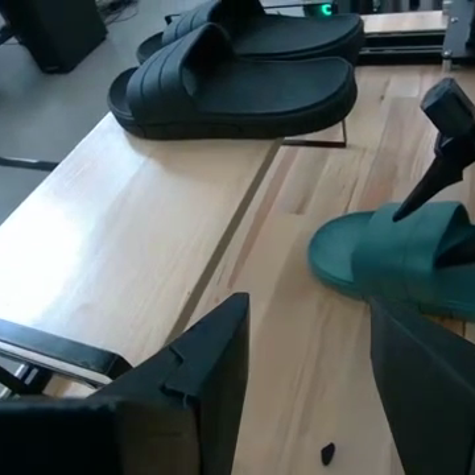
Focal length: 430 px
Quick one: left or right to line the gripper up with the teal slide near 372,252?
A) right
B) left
A

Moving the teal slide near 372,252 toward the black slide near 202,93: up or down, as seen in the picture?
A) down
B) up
B

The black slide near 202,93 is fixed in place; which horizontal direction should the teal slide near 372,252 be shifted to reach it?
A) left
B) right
A

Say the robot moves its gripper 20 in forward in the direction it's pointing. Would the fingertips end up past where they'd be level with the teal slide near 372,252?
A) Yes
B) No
A

